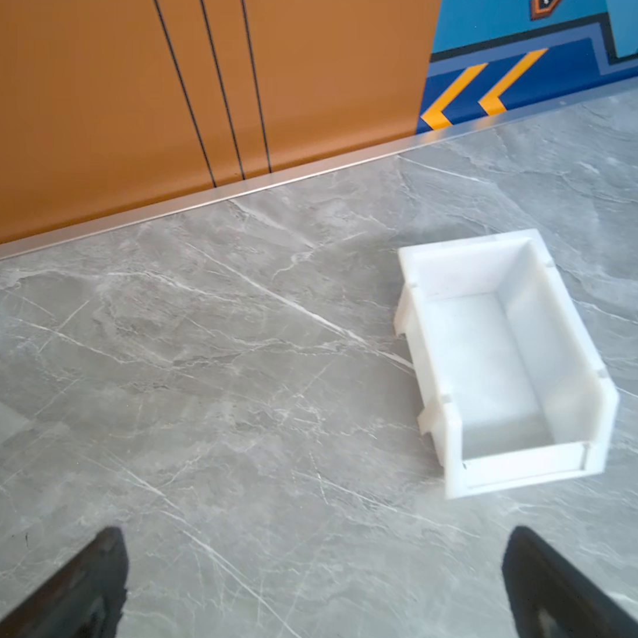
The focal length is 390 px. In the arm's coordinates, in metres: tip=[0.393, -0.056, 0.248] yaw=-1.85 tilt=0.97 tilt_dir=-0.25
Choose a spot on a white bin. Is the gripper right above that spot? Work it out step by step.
White bin: pixel (520, 395)
Where the gripper would land: (330, 558)
Error right in the picture: about 0.171 m
Error up in the picture: about 0.118 m
Picture right, in the arm's axes = (cos(yaw), sin(yaw)) = (cos(-1.85), sin(-1.85)) = (-0.276, -0.961)
Picture up, in the arm's axes = (-sin(yaw), cos(yaw)) = (0.961, -0.276)
Move = error right * picture right + error up * picture up = 0.171 * (-0.276, -0.961) + 0.118 * (0.961, -0.276) = (0.066, -0.197) m
Goal = tip + move = (0.393, -0.056) + (0.066, -0.197) = (0.459, -0.253) m
Length of the move = sqrt(0.066^2 + (-0.197)^2) = 0.208 m
Lined up (within 0.02 m)? 0.208 >= 0.02, so no
